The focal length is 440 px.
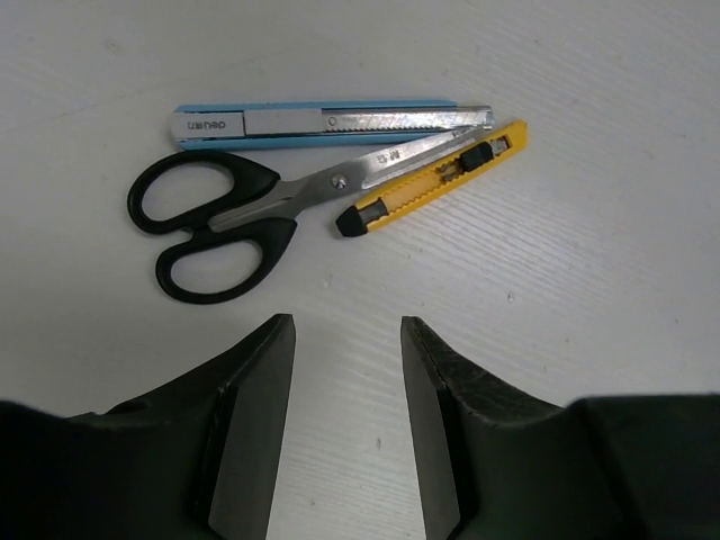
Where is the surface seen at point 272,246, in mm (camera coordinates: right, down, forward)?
(-39, -13, 190)

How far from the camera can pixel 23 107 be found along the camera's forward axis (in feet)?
0.582

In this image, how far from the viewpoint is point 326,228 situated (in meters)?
0.199

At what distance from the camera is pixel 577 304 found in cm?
22.1

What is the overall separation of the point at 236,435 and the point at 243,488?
12mm

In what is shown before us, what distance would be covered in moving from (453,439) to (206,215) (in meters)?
0.150

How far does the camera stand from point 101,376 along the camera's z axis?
0.607ft

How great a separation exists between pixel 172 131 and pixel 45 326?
0.097 metres

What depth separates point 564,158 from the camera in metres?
0.217

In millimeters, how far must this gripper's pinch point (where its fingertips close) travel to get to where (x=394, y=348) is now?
63

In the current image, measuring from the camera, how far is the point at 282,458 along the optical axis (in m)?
0.199

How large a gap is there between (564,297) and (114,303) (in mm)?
209

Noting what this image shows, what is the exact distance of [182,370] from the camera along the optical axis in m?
0.190

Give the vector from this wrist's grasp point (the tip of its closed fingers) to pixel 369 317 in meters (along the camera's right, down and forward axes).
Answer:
(0.009, 0.003, 0.054)

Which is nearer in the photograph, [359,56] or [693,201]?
[359,56]

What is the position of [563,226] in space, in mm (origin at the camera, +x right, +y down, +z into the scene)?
(100, -25, 218)

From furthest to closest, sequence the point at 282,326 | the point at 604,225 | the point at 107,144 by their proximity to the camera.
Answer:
the point at 604,225 > the point at 107,144 > the point at 282,326

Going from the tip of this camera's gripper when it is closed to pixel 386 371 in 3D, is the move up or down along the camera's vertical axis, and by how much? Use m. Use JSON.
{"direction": "down", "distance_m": 0.028}

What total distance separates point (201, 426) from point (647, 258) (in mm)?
238

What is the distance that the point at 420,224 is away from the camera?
0.677 ft

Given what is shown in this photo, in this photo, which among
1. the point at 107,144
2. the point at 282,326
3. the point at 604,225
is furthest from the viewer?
the point at 604,225

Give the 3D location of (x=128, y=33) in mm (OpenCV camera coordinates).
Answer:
(-99, -102, 183)

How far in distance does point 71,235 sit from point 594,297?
0.244 m

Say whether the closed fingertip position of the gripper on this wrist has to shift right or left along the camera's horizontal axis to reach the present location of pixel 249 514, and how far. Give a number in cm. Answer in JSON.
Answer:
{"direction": "left", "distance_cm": 1.8}

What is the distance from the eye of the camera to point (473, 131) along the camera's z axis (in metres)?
0.204

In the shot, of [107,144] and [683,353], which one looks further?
[683,353]

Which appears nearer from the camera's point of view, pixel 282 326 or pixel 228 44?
pixel 282 326
